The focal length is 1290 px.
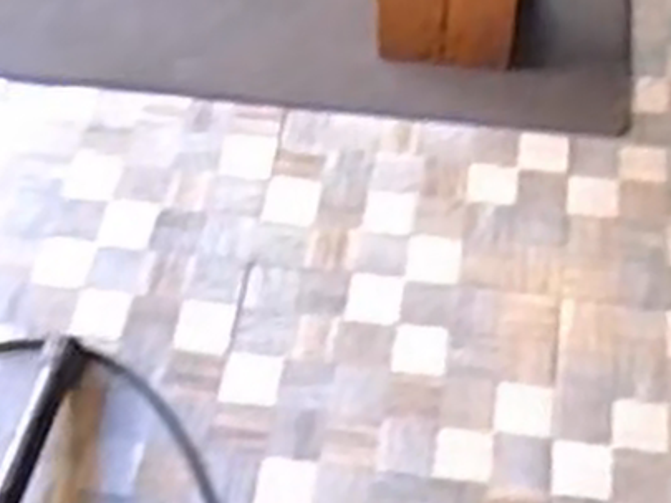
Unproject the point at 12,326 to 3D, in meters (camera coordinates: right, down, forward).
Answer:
(-0.385, 0.089, 1.588)

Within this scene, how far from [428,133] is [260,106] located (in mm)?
235

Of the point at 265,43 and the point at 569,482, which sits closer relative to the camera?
the point at 569,482

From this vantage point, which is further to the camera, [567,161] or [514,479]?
[567,161]

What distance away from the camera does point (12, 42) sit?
1.856 meters

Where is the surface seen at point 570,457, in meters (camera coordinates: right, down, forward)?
(0.268, 0.235, 1.477)

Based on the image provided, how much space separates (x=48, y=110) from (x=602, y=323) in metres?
0.804

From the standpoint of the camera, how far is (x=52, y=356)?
60.45 inches

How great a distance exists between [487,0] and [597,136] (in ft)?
0.792

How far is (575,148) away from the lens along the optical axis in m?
1.735

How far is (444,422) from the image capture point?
150.9 centimetres

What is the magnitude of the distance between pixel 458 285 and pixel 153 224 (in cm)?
39.7

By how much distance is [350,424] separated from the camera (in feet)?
4.971

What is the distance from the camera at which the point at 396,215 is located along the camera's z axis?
1674mm

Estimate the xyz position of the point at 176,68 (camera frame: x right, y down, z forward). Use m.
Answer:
(-0.223, -0.258, 1.824)

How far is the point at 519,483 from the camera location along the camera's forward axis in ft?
4.795

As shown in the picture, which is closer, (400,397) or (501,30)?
(400,397)

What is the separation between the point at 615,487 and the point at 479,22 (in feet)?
2.113

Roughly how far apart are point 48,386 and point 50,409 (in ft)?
0.086

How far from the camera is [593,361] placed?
154.6cm

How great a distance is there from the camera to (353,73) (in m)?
1.779
